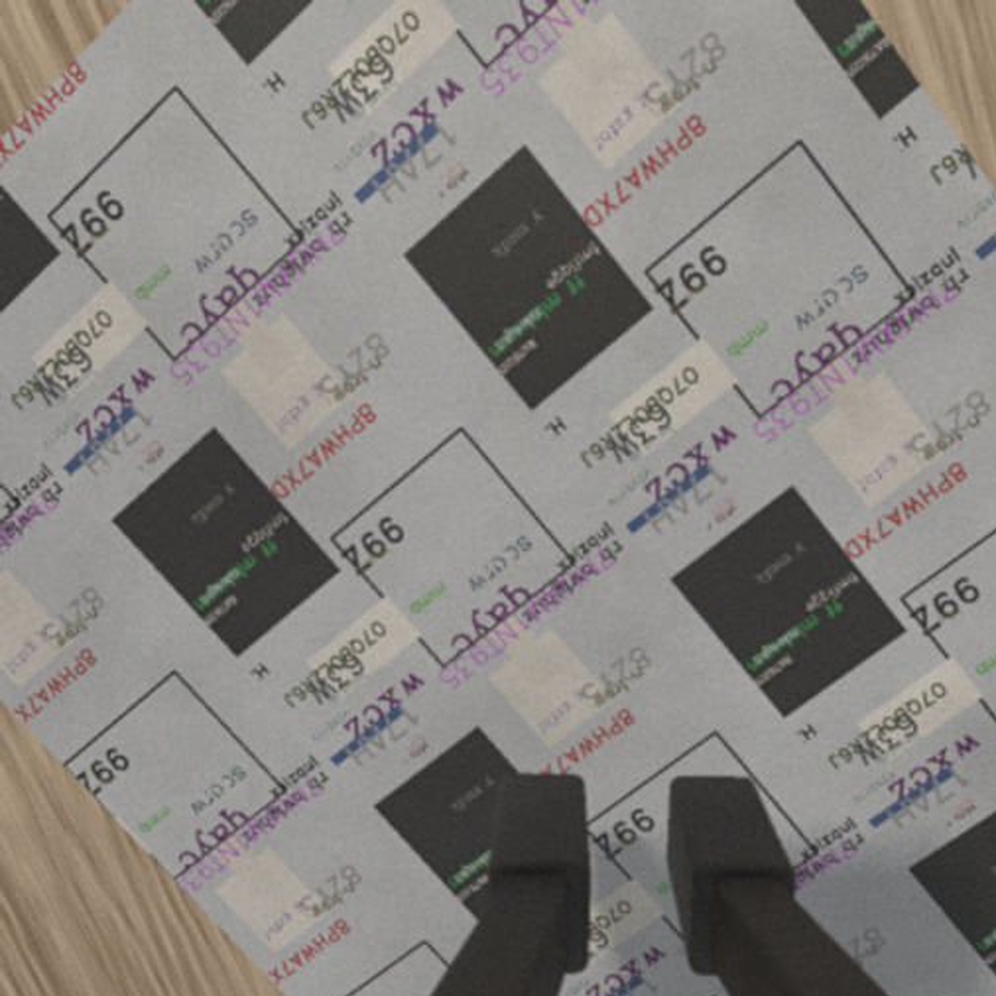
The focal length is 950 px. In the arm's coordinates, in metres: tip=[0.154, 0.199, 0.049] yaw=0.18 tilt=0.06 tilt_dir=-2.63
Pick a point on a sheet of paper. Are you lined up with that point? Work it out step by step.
Sheet of paper: pixel (560, 504)
Going straight down, the gripper lands at: (621, 657)
Gap right in the image ≈ -0.012 m
Gap up in the image ≈ 0.030 m
Image right, in the arm's axes = (cos(yaw), sin(yaw)) = (cos(0.18), sin(0.18)) = (0.984, 0.179)
Image up, in the arm's axes = (-sin(yaw), cos(yaw)) = (-0.179, 0.984)
Move = gap right × image right + gap up × image up = -0.012 × (0.984, 0.179) + 0.030 × (-0.179, 0.984) = (-0.017, 0.027) m
New position = tip + move = (0.154, 0.199) + (-0.017, 0.027) = (0.137, 0.226) m
Distance to move = √((-0.017)² + 0.027²) = 0.032 m
Lined up (within 0.02 m)? 0.032 ≥ 0.02, so no
